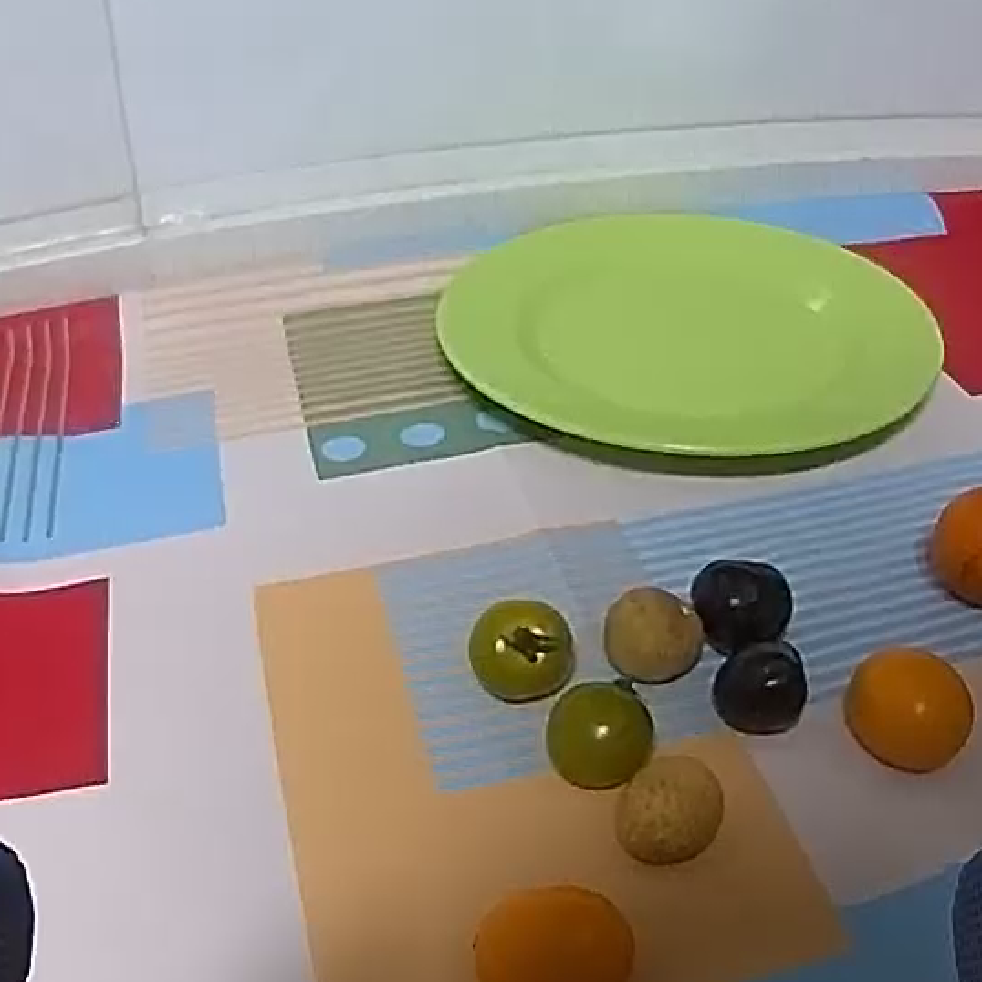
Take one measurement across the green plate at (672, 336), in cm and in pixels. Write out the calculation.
Physical span: about 21.5 cm
Edges: (438, 336), (939, 336)
Span in the image = 939 - 438 = 501 px
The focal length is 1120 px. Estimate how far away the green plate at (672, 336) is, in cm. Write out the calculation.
Distance from the camera = focal length * physical span / span in the image = 1120 * 21.5 / 501 = 48.1 cm
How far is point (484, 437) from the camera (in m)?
0.434
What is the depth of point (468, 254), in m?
0.543
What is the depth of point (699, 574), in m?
0.332
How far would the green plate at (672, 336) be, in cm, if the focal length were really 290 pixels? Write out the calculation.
Distance from the camera = focal length * physical span / span in the image = 290 * 21.5 / 501 = 12.4 cm
